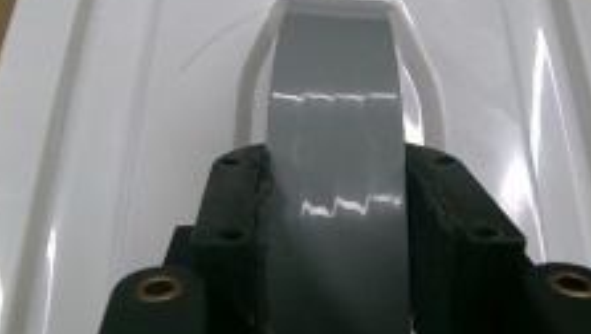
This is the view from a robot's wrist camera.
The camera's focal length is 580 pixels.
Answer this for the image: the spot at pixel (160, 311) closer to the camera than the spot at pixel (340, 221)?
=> Yep.
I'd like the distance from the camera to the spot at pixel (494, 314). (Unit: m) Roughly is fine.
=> 0.08 m.
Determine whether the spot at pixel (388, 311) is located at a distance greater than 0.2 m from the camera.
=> Nope.
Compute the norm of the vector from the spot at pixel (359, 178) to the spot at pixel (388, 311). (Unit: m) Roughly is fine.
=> 0.02 m.
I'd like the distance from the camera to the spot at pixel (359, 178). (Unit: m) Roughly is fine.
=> 0.09 m.
